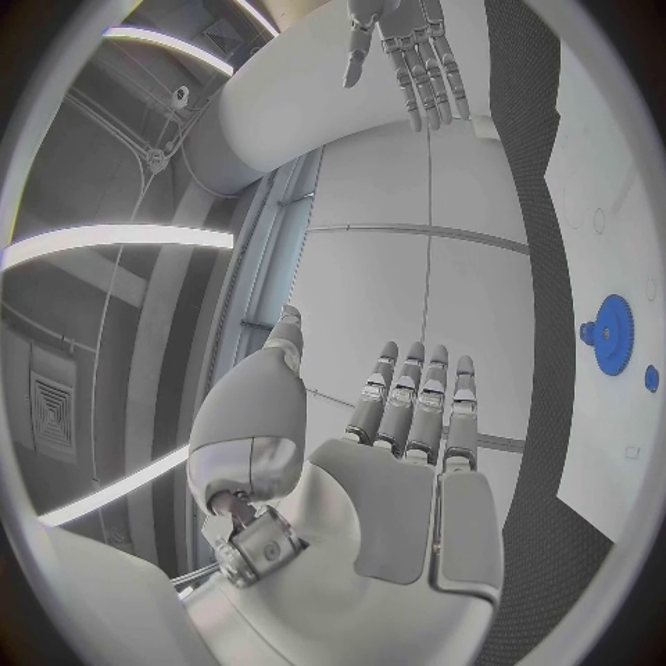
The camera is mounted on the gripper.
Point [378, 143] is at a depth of 1244 millimetres.
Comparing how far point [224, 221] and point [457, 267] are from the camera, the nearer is point [457, 267].
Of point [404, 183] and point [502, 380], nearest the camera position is point [502, 380].
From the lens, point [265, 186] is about 1934 millimetres away.
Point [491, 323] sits 771 millimetres from the camera.
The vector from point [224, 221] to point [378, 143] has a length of 1728 millimetres.
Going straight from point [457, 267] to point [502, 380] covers 541 millimetres.
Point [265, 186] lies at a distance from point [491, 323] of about 2457 millimetres.
